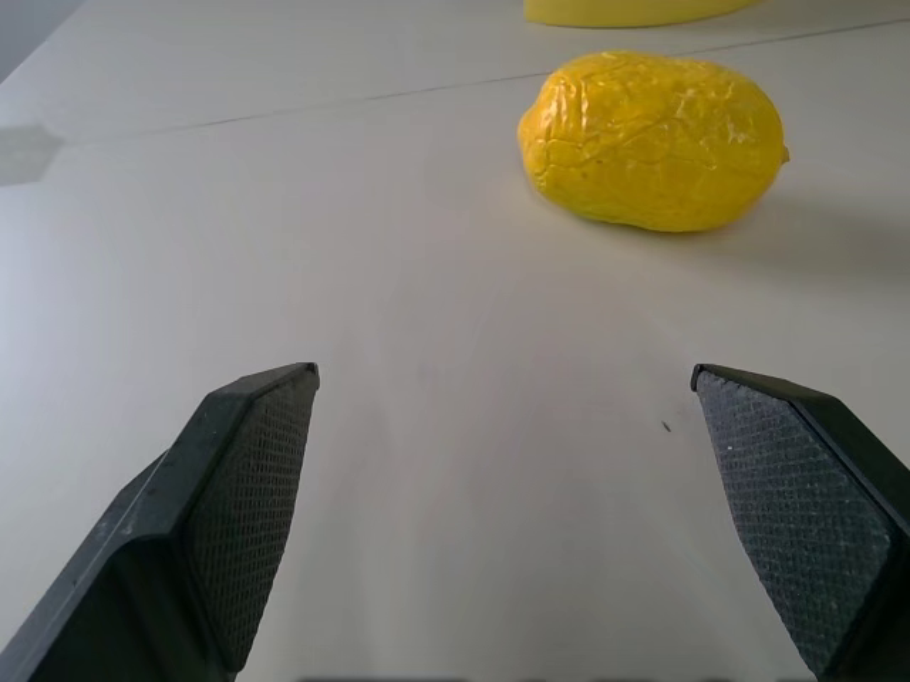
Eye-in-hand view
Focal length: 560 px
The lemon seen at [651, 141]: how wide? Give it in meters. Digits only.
0.052

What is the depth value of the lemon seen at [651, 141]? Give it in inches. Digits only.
6.5

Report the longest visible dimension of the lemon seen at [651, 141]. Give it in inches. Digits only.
3.2

